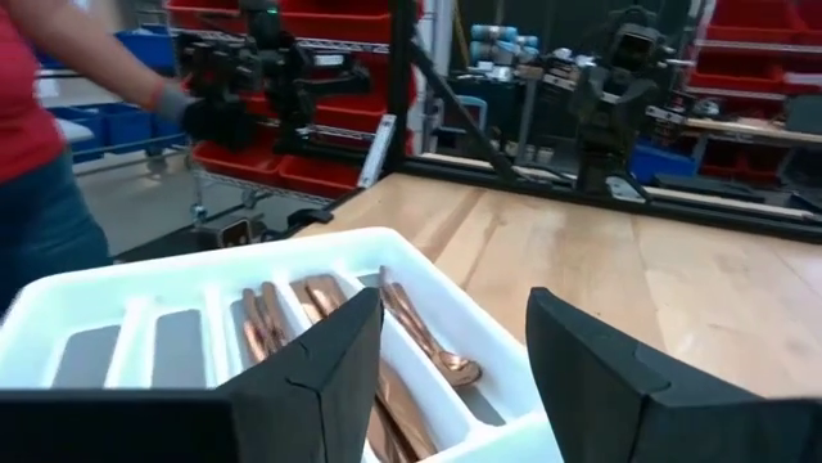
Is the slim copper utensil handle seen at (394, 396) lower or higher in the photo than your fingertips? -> lower
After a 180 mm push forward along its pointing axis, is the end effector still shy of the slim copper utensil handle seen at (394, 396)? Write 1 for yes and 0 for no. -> 0
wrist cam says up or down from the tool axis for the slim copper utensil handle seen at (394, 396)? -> down
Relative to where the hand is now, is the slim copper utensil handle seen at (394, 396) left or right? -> left
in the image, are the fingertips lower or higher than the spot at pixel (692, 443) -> higher
